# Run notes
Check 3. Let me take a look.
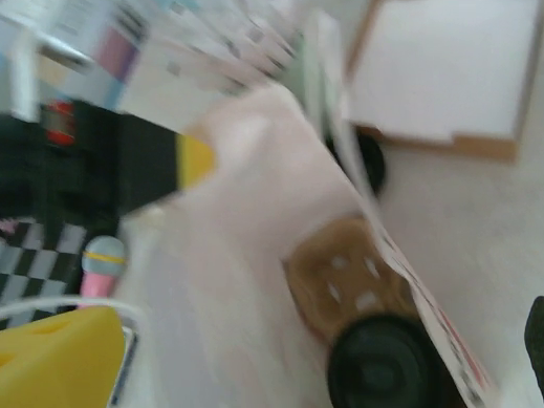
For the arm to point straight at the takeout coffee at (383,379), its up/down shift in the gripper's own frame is 178 mm down.
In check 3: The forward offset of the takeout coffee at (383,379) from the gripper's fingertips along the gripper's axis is 120 mm.
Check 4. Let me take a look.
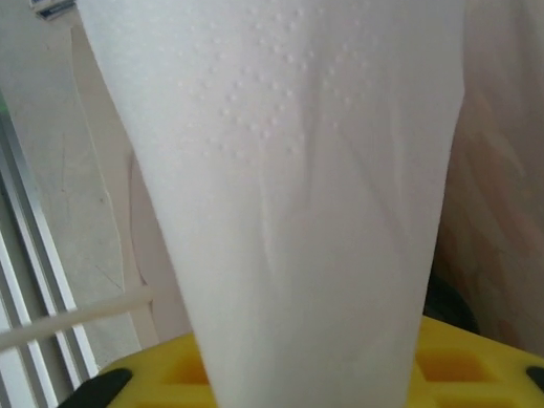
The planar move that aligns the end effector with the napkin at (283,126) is 6 mm to the left and 55 mm up.
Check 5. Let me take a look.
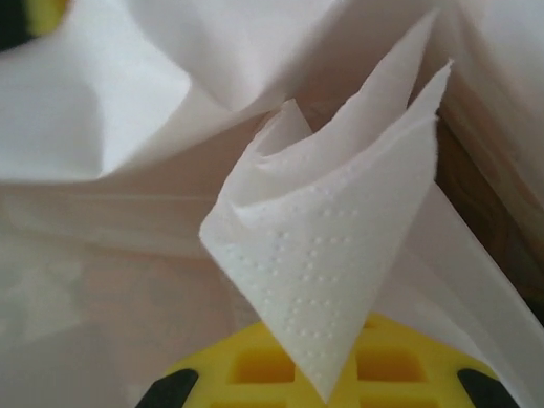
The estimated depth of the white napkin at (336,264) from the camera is 59 mm.
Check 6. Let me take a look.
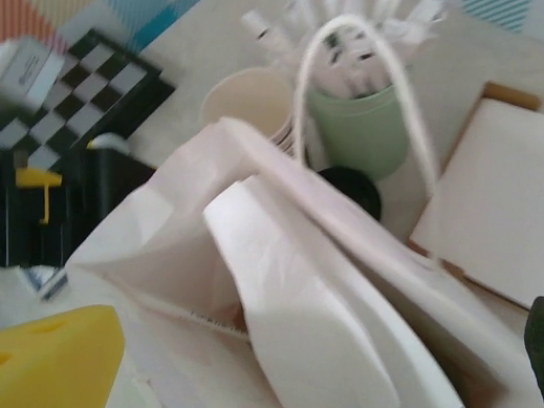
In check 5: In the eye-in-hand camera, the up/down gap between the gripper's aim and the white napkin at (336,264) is 34 mm up.
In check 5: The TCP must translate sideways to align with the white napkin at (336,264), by 1 mm to the right.
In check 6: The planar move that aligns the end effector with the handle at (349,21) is 19 mm to the right and 37 mm up.
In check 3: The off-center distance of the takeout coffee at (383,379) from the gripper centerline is 41 mm to the right.
